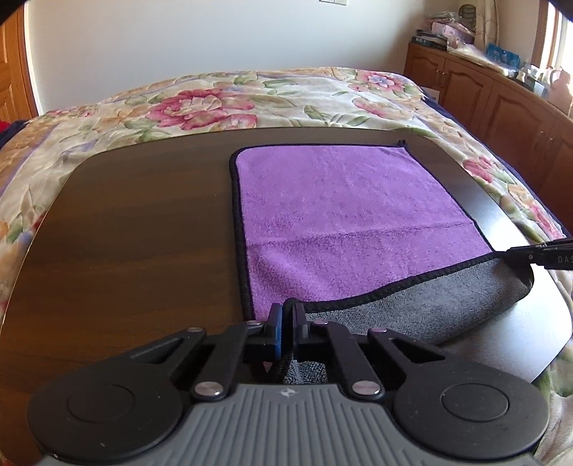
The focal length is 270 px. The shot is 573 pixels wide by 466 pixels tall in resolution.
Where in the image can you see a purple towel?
(343,212)

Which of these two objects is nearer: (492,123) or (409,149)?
(409,149)

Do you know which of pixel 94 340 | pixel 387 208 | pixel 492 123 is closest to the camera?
pixel 94 340

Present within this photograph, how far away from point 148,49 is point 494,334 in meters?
1.740

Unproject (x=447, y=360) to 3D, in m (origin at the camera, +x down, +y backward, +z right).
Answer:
(0.034, -0.067, 0.049)

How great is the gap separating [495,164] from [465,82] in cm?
94.7

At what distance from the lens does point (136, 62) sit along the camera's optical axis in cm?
104.3

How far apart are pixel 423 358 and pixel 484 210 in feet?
1.114

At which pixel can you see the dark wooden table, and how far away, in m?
[135, 222], 0.243 m

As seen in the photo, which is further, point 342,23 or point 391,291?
point 342,23

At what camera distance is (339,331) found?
95 mm

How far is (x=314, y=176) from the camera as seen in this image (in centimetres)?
30.3

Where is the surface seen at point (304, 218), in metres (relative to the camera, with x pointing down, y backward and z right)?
(-0.029, -0.253, 0.014)

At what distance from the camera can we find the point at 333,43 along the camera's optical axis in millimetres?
1236

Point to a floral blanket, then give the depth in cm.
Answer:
(215, 104), 53.6 cm

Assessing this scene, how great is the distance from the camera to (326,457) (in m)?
0.039

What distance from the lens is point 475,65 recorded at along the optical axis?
84.5cm

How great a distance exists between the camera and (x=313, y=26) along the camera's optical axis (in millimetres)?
1137

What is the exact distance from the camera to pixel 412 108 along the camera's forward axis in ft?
2.095
